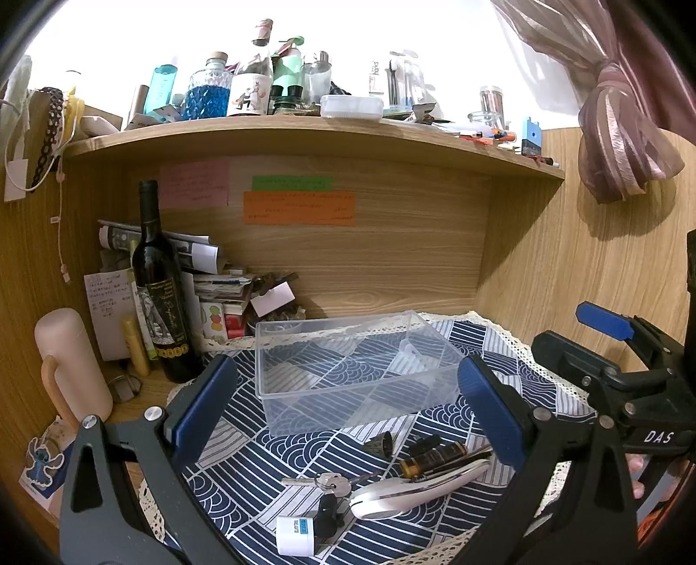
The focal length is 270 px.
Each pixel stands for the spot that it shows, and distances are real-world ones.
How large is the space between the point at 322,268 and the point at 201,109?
359 millimetres

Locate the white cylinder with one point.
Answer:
[296, 536]

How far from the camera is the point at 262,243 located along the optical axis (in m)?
0.476

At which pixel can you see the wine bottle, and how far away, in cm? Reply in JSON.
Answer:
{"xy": [159, 287], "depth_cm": 27.9}

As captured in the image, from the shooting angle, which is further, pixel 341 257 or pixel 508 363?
pixel 341 257

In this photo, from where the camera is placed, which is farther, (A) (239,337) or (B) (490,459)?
(A) (239,337)

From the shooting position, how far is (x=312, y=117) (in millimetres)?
236

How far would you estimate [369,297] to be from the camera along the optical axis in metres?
0.556

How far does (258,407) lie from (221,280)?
0.199 metres

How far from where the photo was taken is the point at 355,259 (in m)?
0.524

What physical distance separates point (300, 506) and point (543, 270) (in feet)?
1.670

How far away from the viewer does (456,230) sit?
0.546 metres

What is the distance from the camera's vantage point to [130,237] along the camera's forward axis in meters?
0.299

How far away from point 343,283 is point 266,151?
291 mm

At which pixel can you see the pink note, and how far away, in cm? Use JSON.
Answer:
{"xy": [195, 184], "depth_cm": 41.1}

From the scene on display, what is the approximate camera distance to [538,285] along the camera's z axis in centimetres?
40.7

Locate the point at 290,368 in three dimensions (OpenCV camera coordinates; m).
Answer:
(-0.089, 0.136, 0.390)

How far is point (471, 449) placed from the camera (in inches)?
9.65

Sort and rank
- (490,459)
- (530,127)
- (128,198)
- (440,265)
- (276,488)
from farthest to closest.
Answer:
(440,265), (128,198), (530,127), (490,459), (276,488)

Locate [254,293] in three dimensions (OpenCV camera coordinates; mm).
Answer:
(-161, 22, 439)
